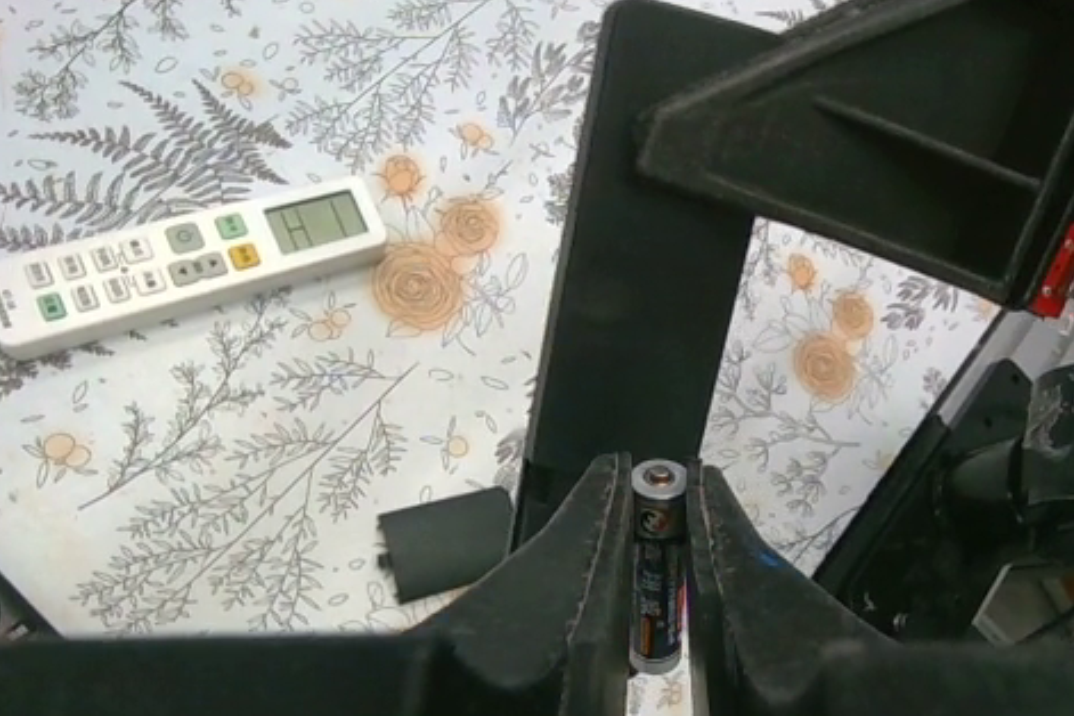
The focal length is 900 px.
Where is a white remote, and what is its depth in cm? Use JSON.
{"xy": [76, 293], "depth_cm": 33.1}
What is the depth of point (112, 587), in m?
0.33
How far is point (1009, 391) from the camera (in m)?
0.54
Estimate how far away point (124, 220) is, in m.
0.36
